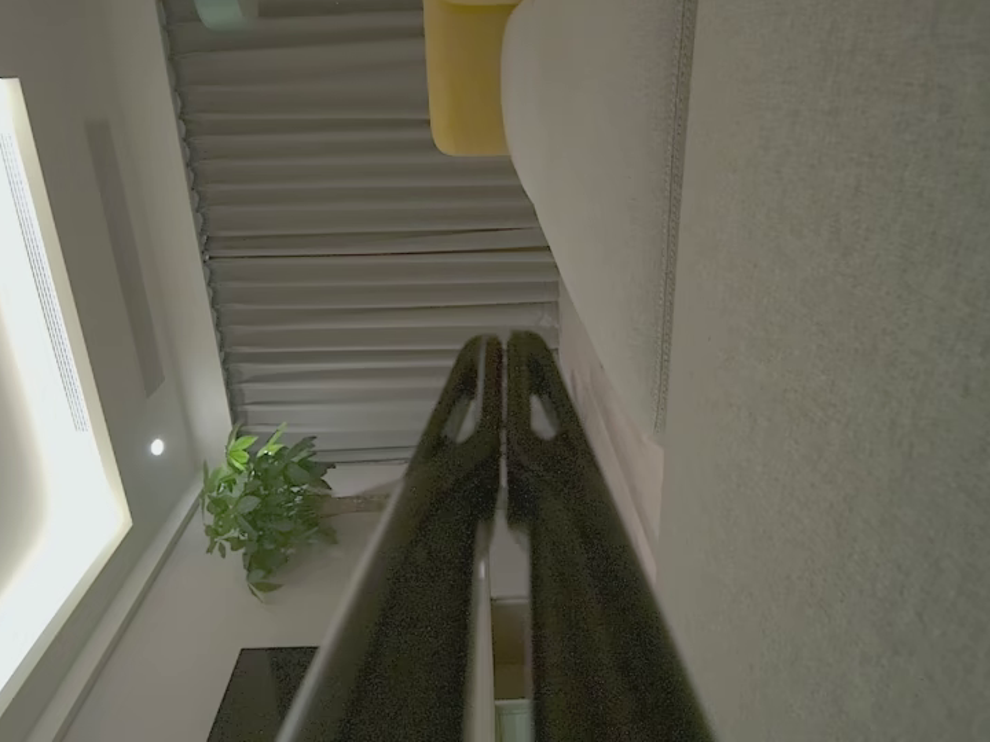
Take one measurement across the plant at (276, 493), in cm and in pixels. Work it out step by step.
Real size ≈ 68.8 cm
Opposite edges: (209, 549), (318, 460)
Apparent size = √((318 - 209)² + (549 - 460)²) = 141 px
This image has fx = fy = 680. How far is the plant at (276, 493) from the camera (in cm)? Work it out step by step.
Depth = focal length · real size / apparent size = 680 · 68.8 / 141 = 331.8 cm
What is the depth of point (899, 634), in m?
0.187
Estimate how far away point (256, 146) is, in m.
3.704
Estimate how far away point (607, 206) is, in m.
0.689
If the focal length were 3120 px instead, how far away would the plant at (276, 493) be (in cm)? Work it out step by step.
Depth = focal length · real size / apparent size = 3120 · 68.8 / 141 = 1522.4 cm
